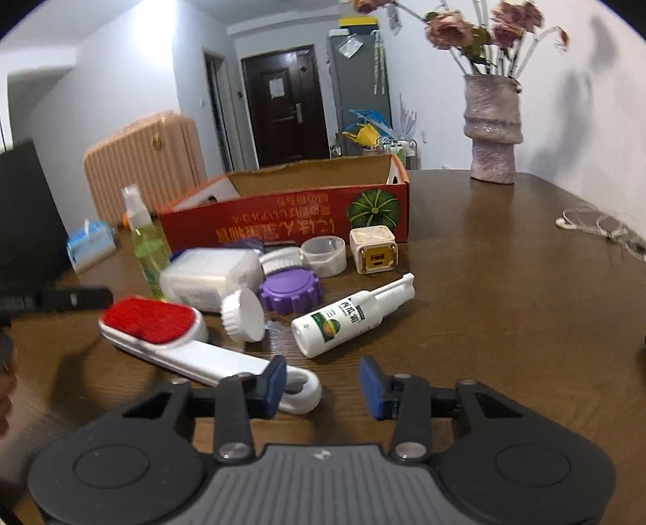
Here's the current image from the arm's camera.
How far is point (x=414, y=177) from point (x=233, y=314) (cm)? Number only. 54.7
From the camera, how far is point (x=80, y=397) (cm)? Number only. 18.2
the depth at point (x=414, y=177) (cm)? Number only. 60.4
